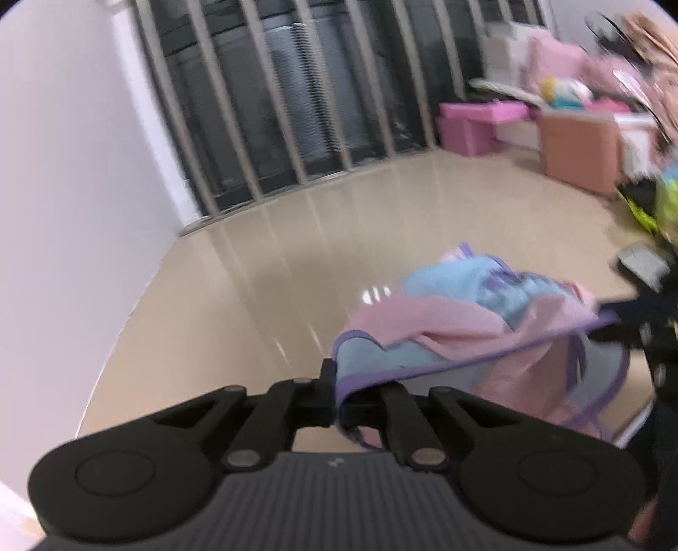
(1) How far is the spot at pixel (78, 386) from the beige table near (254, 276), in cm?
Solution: Roughly 33.5 cm
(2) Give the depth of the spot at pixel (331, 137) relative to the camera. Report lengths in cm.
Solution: Roughly 83.9 cm
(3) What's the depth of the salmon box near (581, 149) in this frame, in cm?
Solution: Roughly 40.8 cm
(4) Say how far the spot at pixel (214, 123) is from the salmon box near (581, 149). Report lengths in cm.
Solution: Roughly 88.9 cm
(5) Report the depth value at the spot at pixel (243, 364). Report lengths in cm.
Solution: Roughly 33.3 cm
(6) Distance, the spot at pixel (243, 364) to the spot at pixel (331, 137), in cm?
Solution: Roughly 72.8 cm
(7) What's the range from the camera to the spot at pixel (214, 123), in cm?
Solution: Roughly 76.2 cm
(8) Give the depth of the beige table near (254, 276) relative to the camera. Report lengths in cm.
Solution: Roughly 49.9 cm
